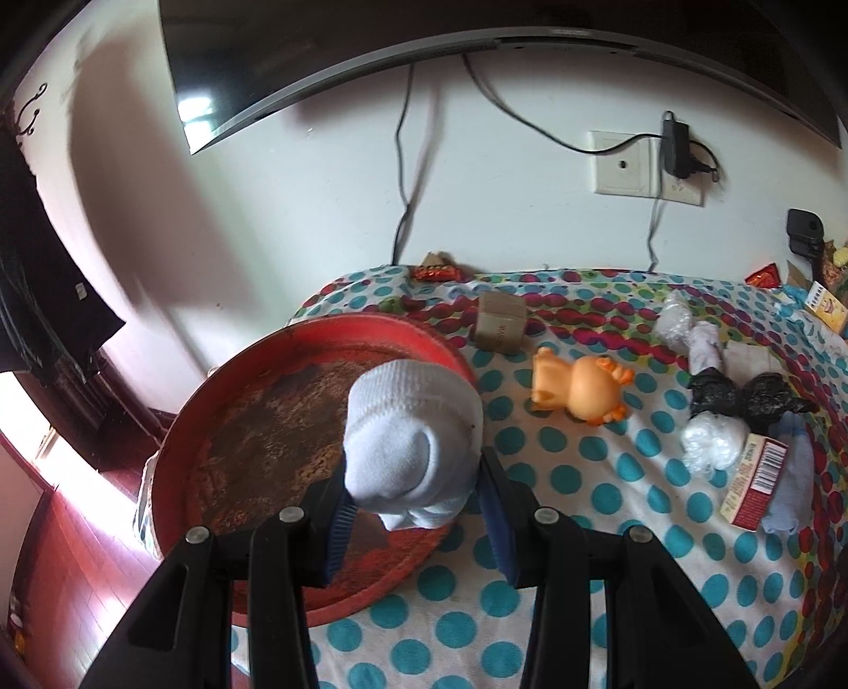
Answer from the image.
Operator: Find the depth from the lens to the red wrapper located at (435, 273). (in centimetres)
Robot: The z-distance from the camera to the red wrapper located at (435, 273) is 45.5 cm.
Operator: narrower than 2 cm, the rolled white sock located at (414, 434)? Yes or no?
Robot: No
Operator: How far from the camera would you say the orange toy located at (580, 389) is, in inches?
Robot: The estimated depth of the orange toy located at (580, 389) from the camera is 8.7 in.
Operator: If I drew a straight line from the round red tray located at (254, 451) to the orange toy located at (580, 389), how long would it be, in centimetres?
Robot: A straight line from the round red tray located at (254, 451) to the orange toy located at (580, 389) would be 30.0 cm long.
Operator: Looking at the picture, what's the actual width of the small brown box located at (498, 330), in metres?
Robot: Side to side, the width of the small brown box located at (498, 330) is about 0.047 m.
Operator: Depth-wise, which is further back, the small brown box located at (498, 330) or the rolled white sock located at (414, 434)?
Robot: Of the small brown box located at (498, 330) and the rolled white sock located at (414, 434), the one farther from the camera is the small brown box.
